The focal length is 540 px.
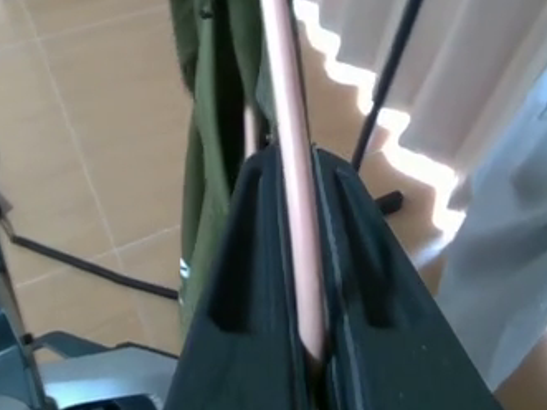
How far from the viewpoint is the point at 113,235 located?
1.255 metres

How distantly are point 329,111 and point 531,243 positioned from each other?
1.049m

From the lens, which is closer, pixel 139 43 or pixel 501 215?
pixel 501 215

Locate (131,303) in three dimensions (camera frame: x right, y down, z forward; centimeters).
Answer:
(-31.1, 21.4, 117.0)

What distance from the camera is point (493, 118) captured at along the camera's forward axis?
110.8 cm

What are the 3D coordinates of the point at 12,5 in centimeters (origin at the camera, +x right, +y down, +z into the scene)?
(-85.1, -65.0, 168.0)

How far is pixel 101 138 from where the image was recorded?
1410 millimetres

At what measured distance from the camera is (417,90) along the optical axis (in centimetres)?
132.5

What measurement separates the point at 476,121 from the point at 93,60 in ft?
3.550

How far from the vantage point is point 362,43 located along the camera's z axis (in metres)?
1.418

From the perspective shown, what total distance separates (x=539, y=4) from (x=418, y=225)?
0.580 m

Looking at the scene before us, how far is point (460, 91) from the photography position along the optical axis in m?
1.153

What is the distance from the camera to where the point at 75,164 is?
1359 millimetres

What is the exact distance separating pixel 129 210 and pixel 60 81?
505 millimetres

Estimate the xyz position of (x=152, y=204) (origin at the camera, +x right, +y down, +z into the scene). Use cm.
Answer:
(-29.6, -0.3, 130.7)

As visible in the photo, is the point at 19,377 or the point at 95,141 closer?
the point at 19,377

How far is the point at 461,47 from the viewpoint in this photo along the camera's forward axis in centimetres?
106.2

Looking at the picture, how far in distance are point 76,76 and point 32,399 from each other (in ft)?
4.173

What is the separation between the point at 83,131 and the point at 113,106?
112mm

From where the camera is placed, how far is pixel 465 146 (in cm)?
126.0
